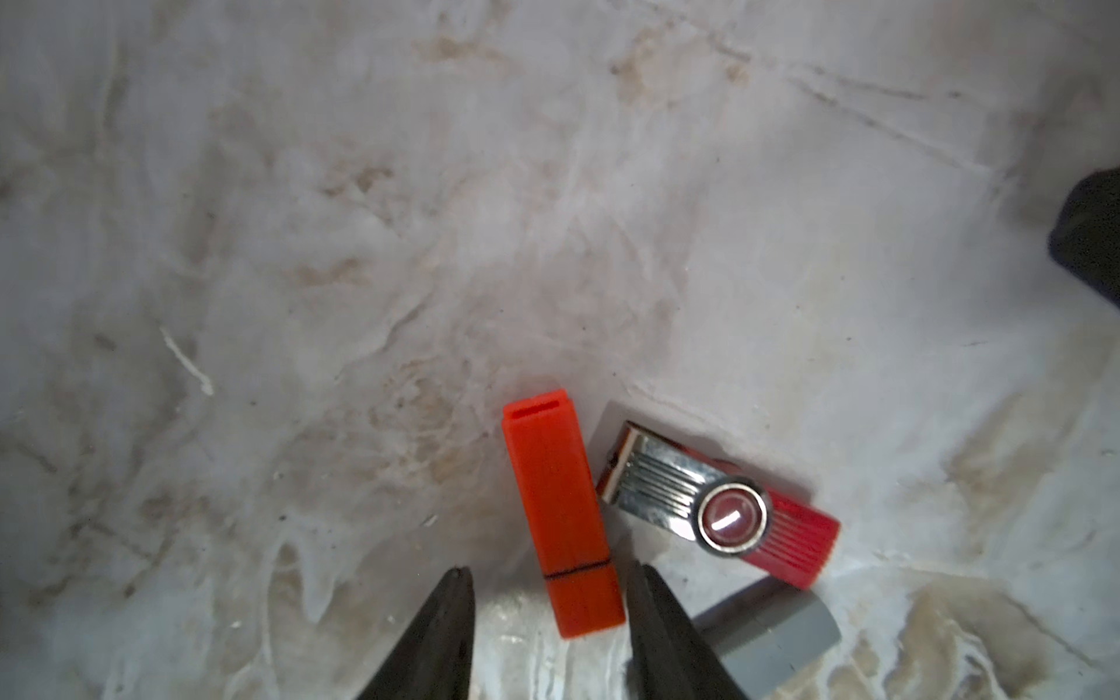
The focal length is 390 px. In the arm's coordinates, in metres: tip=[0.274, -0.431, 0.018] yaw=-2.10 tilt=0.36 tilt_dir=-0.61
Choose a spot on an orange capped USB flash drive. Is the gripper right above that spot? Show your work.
Orange capped USB flash drive: at (560, 515)
Where the gripper would land: (555, 581)
Offset right in the picture ≈ 0.001 m
Offset up in the picture ≈ 0.019 m
Picture right, in the arm's axes = (cos(yaw), sin(yaw)) = (cos(-2.10), sin(-2.10)) = (-0.505, -0.863)
Picture up, in the arm's axes = (-sin(yaw), cos(yaw)) = (0.863, -0.505)
Move = offset right × picture right + offset up × picture up = 0.001 × (-0.505, -0.863) + 0.019 × (0.863, -0.505) = (0.016, -0.010) m
New position = tip + move = (0.274, -0.431) + (0.016, -0.010) = (0.290, -0.441) m
Distance to move = √(0.016² + (-0.010)²) = 0.019 m
Lined up (within 0.02 m)? 0.019 < 0.02, so yes
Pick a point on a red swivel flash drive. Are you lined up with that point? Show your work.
Red swivel flash drive: at (715, 509)
Where the gripper would land: (555, 581)
Offset right in the picture ≈ 0.035 m
Offset up in the picture ≈ 0.019 m
Picture right, in the arm's axes = (cos(yaw), sin(yaw)) = (cos(-2.10), sin(-2.10)) = (-0.505, -0.863)
Picture up, in the arm's axes = (-sin(yaw), cos(yaw)) = (0.863, -0.505)
Move = offset right × picture right + offset up × picture up = 0.035 × (-0.505, -0.863) + 0.019 × (0.863, -0.505) = (-0.001, -0.040) m
New position = tip + move = (0.274, -0.431) + (-0.001, -0.040) = (0.273, -0.471) m
Distance to move = √((-0.001)² + (-0.040)²) = 0.040 m
Lined up (within 0.02 m)? 0.040 ≥ 0.02, so no
